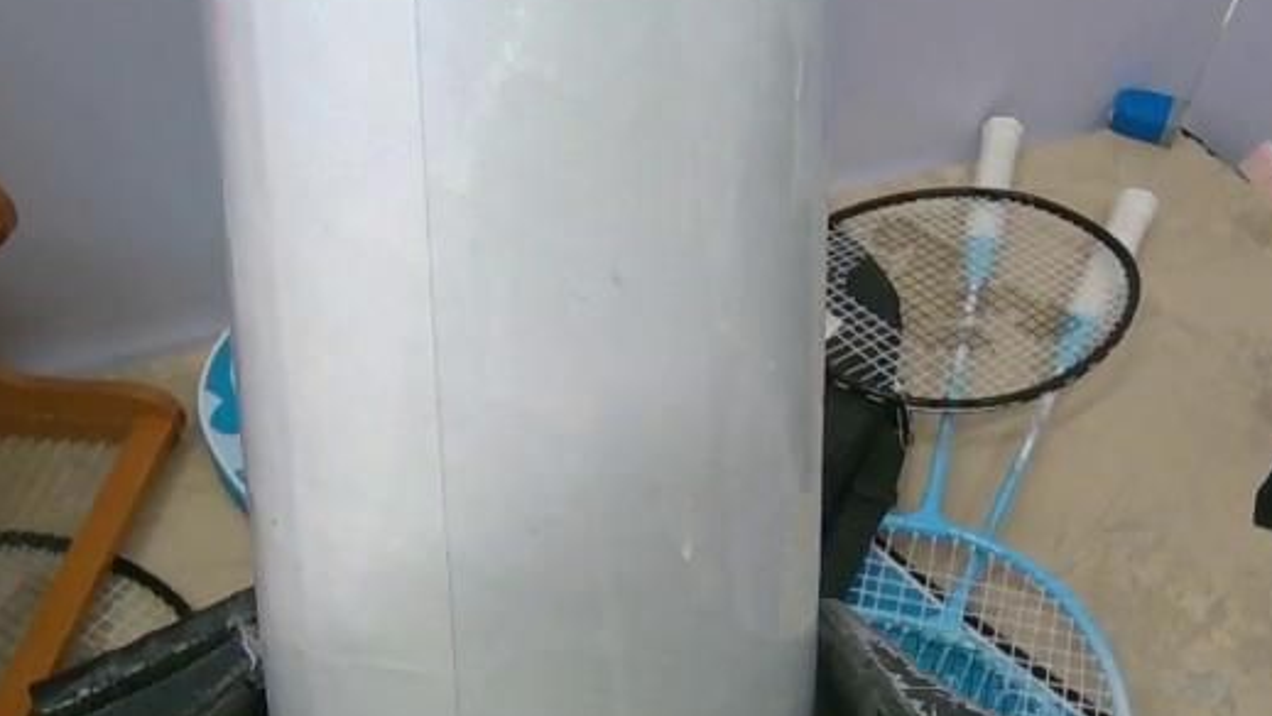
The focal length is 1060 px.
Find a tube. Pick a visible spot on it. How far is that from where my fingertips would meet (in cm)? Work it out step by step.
Where the fingertips would meet: pixel (583, 623), depth ~ 14.8 cm
Tube: pixel (542, 435), depth ~ 8.5 cm
Ahead = object depth - fingertip depth = 8.5 - 14.8 = -6.3 cm
Right of the fingertips ~ 0.0 cm
Down from the fingertips ~ -2.6 cm
Straight-line distance = sqrt(ahead**2 + right**2 + down**2) = sqrt((-6.3)**2 + 0.0**2 + (-2.6)**2) = 6.8 cm
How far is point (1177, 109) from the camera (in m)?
0.821
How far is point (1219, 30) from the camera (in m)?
0.829
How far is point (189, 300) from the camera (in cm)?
63.0
